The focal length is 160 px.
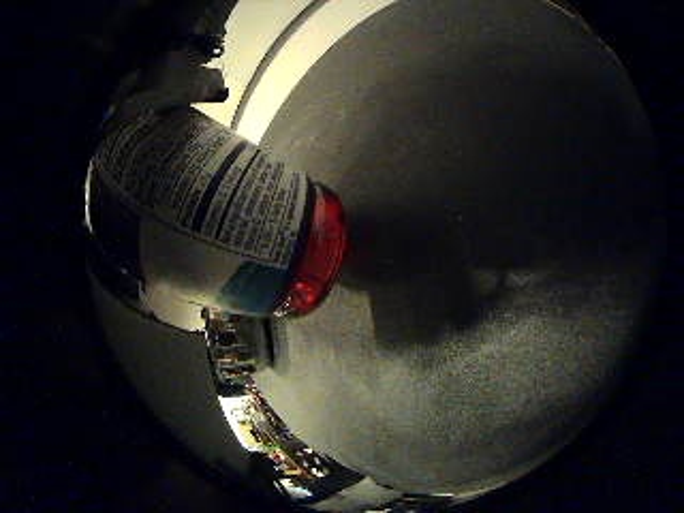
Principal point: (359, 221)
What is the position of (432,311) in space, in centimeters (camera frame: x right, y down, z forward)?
(2.5, 4.0, 6.0)

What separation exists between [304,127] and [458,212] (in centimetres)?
23.2

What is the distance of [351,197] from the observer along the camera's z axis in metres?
0.11

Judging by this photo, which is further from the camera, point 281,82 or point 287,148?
point 281,82

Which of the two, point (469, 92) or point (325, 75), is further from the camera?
point (325, 75)

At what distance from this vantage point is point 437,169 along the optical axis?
0.07m

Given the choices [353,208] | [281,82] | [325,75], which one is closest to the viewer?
[353,208]

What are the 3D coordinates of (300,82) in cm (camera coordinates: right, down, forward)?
(-22.5, -41.7, 38.9)

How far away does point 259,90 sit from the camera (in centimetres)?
39.9

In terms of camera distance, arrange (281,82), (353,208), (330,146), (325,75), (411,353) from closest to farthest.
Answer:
(411,353) → (353,208) → (330,146) → (325,75) → (281,82)

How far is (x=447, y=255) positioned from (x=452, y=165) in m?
0.04

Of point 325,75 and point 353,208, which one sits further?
point 325,75

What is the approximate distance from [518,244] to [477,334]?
37 millimetres

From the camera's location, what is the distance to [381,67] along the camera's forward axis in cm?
12.3

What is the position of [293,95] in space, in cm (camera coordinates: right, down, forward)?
(-22.4, -34.5, 36.8)

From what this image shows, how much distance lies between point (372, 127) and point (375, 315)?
0.12 m

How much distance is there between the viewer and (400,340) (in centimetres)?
6.5

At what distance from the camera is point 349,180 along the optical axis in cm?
11.2

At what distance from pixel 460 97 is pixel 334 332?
0.16 m

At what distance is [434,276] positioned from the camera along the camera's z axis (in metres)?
0.06

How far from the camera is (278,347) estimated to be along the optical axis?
13.9 cm

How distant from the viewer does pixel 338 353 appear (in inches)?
3.37
